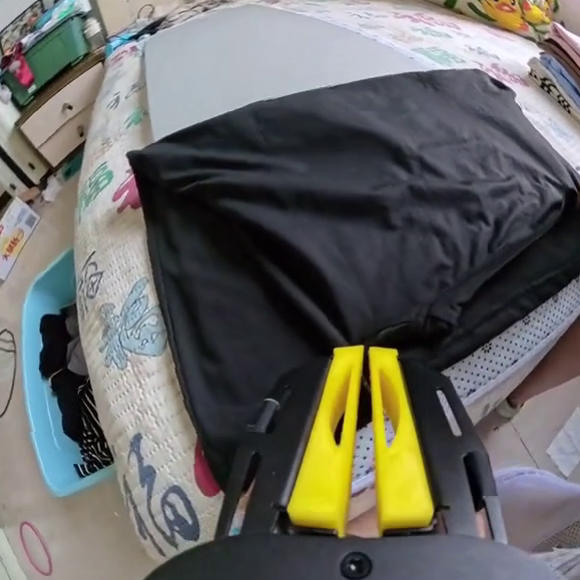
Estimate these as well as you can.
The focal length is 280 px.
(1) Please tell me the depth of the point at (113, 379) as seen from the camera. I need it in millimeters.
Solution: 224 mm
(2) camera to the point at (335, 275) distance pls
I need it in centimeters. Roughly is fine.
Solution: 21 cm
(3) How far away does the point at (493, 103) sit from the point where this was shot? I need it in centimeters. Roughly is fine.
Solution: 30 cm
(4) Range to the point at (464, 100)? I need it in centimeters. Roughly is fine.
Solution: 30 cm
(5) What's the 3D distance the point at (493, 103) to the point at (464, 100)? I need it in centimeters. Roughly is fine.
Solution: 5 cm
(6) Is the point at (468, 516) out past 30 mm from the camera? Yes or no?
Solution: yes
